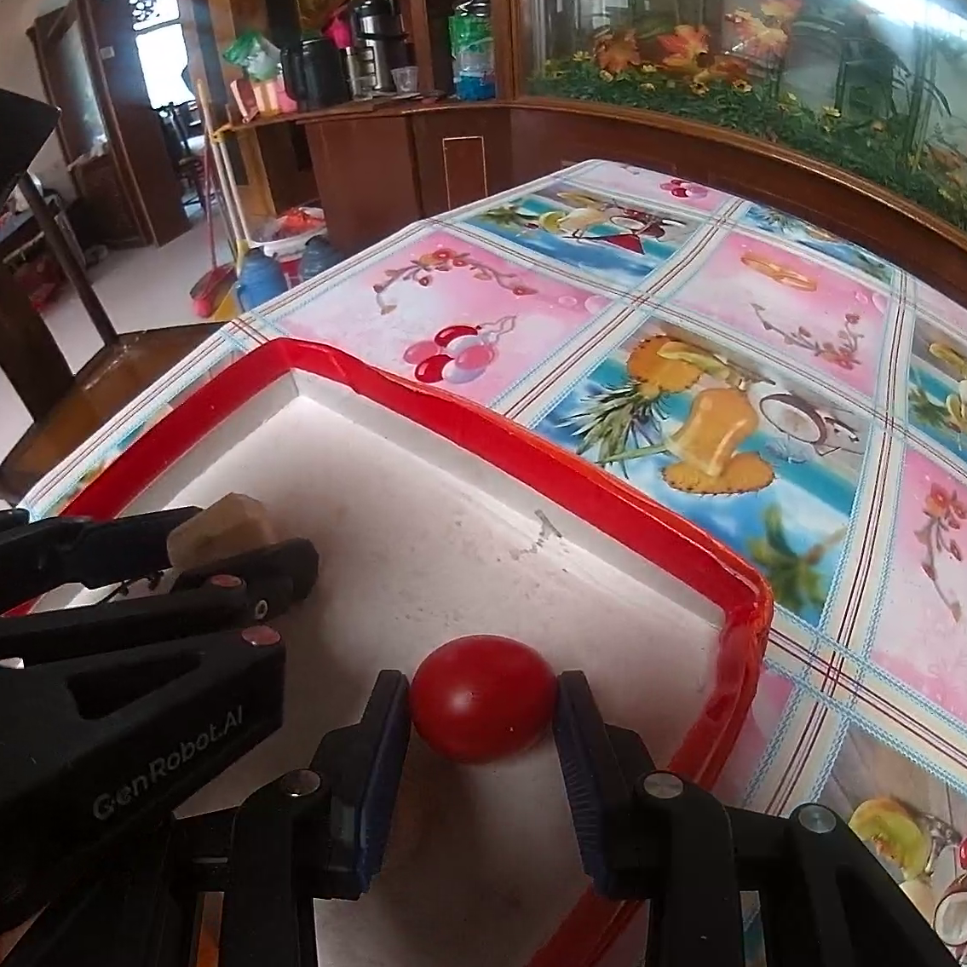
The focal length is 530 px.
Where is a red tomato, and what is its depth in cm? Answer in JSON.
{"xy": [482, 697], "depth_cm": 9.8}
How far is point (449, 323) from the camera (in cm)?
23.4
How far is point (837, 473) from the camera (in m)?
0.173
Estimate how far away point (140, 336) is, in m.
0.789
